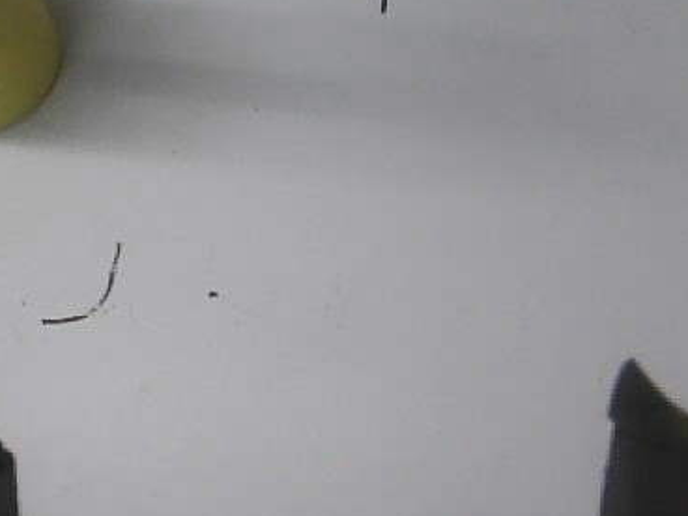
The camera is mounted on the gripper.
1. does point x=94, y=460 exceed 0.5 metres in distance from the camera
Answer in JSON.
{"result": false}
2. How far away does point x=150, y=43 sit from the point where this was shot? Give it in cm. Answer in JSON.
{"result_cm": 33.8}
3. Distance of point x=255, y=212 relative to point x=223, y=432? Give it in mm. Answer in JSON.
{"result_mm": 77}
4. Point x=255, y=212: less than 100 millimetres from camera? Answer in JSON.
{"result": false}
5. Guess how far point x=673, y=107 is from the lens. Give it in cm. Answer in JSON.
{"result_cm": 35.0}
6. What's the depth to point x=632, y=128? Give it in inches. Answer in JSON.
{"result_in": 13.6}
